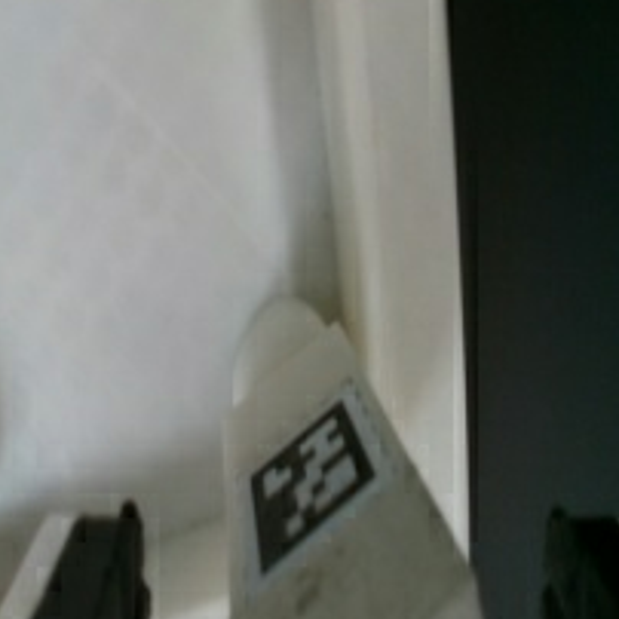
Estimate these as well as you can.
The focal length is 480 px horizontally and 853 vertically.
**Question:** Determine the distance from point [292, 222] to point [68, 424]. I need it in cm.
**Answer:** 7.1

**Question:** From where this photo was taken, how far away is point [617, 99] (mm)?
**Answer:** 159

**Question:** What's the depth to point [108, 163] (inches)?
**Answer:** 5.1

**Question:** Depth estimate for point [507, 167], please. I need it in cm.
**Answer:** 15.4

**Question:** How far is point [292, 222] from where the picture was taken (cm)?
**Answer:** 14.2

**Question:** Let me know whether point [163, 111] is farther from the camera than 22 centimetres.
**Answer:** No.

